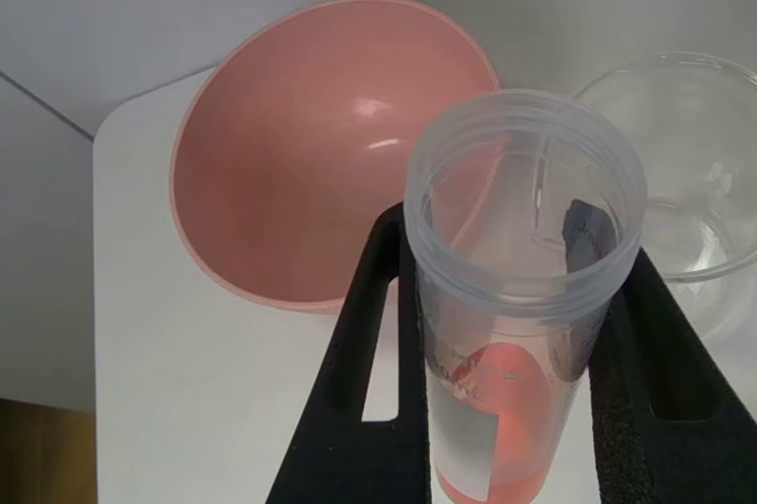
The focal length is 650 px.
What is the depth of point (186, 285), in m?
0.356
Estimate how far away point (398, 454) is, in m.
0.075
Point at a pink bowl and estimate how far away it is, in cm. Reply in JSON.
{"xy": [318, 101], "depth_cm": 33.5}
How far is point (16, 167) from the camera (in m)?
0.439
